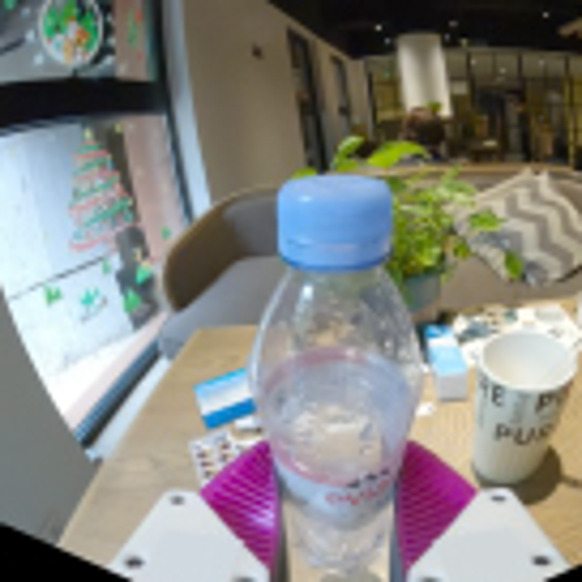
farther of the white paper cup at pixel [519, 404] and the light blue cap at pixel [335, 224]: the white paper cup
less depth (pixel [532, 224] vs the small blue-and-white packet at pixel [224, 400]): the small blue-and-white packet at pixel [224, 400]
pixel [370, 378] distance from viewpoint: 8.4 cm
